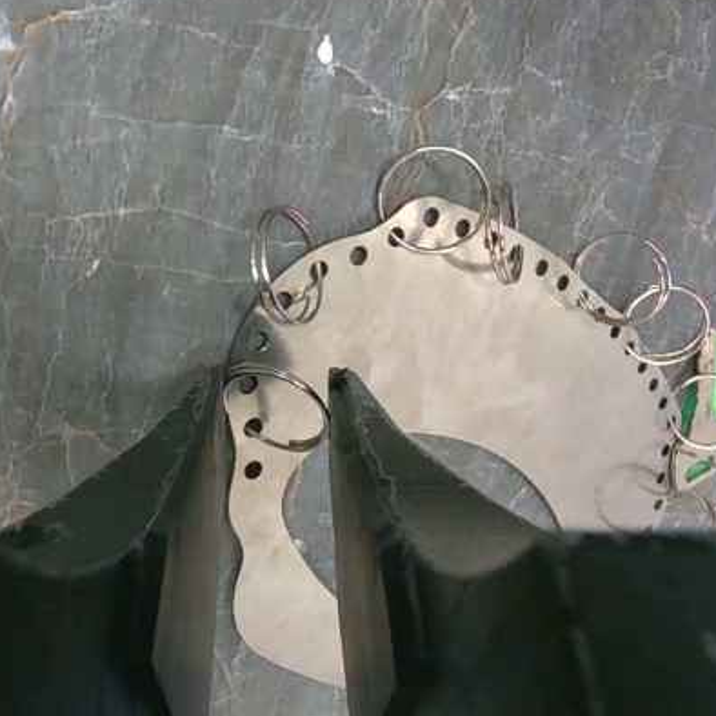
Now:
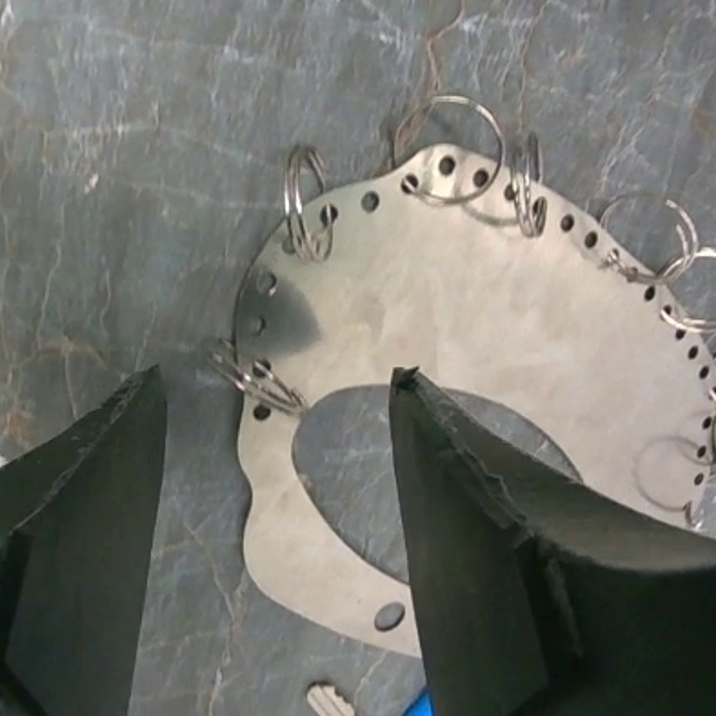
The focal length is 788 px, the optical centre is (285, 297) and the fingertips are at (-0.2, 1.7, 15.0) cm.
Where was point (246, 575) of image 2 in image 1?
[241, 641]
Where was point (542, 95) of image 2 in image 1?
[520, 158]
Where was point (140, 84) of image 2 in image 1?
[142, 166]
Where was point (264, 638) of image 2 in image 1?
[261, 703]
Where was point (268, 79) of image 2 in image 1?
[265, 155]
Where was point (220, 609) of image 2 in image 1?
[219, 680]
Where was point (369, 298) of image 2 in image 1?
[357, 350]
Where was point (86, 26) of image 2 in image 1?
[88, 111]
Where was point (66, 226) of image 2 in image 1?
[68, 311]
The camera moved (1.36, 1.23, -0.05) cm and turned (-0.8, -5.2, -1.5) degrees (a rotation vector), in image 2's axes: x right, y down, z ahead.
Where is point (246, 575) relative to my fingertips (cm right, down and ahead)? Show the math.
Same point in image 1: (241, 641)
Lens distortion: small
Without the rotation = (241, 641) rotated by (0.8, 5.2, 1.5) degrees = (304, 627)
Parallax in x = 304 - 246 = 58 px
Pixels from centre = 304 - 285 = 19 px
Depth = (focal length * move right - pixels from centre * move ahead) / parallax = (788 * 1.36 - 19 * (-0.05)) / 58 = (1071.68 - (-0.95)) / 58 = 1072.63 / 58 = 18.5 cm
Right of the camera = (x - centre x) * depth / focal length = (246 - 285) * 18.5 / 788 = -0.9 cm
Down from the camera = (y - centre y) * depth / focal length = (575 - 297) * 18.5 / 788 = 6.5 cm
Offset = (right, down, depth) - fingertips = (-0.9, 6.5, 18.5) - (-0.2, 1.7, 15.0) = (-0.7, 4.8, 3.5) cm
Between the fingers? no
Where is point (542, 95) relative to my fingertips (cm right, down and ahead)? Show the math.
Same point in image 1: (520, 158)
Lens distortion: small
Without the rotation = (520, 158) rotated by (0.8, 5.2, 1.5) degrees = (605, 149)
Parallax in x = 605 - 542 = 63 px
Pixels from centre = 605 - 285 = 320 px
Depth = (focal length * move right - pixels from centre * move ahead) / parallax = (788 * 1.36 - 320 * (-0.05)) / 63 = (1071.68 - (-16)) / 63 = 1087.68 / 63 = 17.3 cm
Right of the camera = (x - centre x) * depth / focal length = (542 - 285) * 17.3 / 788 = 5.6 cm
Down from the camera = (y - centre y) * depth / focal length = (95 - 297) * 17.3 / 788 = -4.4 cm
Offset = (right, down, depth) - fingertips = (5.6, -4.4, 17.3) - (-0.2, 1.7, 15.0) = (5.8, -6.1, 2.3) cm
Between the fingers? no
